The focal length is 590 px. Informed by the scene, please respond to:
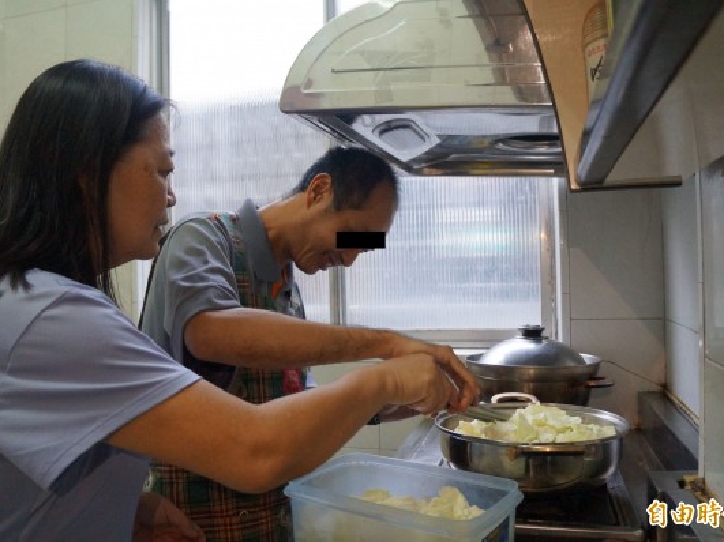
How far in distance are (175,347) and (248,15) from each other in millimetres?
1399

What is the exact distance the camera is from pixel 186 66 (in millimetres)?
1970

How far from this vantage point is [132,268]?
1.90m

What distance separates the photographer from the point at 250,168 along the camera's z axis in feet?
6.29

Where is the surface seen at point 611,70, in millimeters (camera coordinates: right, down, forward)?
(134, -108, 318)

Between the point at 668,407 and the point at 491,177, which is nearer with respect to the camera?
the point at 668,407

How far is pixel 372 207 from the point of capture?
3.65 feet

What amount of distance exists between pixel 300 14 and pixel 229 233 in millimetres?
1122

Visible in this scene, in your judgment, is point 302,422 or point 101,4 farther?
point 101,4

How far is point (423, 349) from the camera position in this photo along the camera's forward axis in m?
0.87

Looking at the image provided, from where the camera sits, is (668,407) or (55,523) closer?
(55,523)

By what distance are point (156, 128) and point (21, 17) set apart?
1753 millimetres

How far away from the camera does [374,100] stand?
0.91m

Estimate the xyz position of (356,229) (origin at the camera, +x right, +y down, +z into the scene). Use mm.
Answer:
(-10, -79, 1116)

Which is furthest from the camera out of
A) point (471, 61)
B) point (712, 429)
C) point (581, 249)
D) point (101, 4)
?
point (101, 4)

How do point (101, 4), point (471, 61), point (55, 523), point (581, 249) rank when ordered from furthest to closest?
point (101, 4) → point (581, 249) → point (471, 61) → point (55, 523)

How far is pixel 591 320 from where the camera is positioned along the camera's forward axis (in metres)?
1.53

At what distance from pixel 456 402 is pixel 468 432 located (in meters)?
0.10

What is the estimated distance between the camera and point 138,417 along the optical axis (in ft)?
1.66

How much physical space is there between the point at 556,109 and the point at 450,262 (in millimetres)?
1051

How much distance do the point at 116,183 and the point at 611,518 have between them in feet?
2.46

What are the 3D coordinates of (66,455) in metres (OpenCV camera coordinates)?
(-0.25, 0.15, 0.49)

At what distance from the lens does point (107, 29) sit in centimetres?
191
